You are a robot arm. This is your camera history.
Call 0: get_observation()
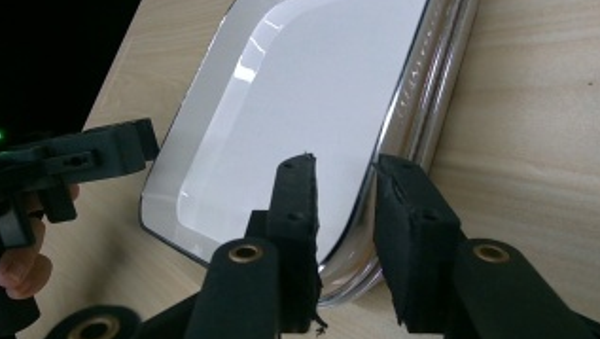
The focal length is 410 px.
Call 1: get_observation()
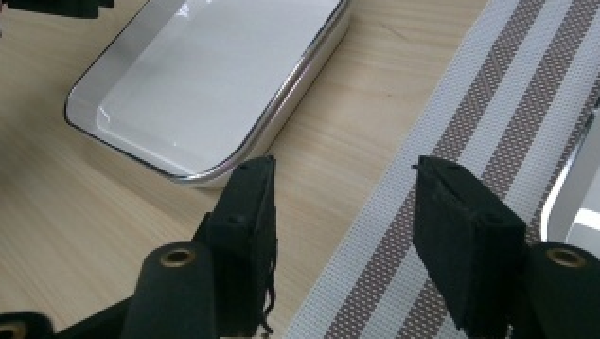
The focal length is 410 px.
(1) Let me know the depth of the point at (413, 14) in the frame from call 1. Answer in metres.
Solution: 0.223 m.
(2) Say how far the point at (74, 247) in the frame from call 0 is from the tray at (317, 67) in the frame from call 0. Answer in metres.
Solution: 0.281 m.
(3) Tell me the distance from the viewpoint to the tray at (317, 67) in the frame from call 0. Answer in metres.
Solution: 0.194 m.
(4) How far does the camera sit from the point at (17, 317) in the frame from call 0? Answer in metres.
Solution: 0.239 m.
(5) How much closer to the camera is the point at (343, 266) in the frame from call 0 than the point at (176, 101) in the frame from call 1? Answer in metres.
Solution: 0.152 m.
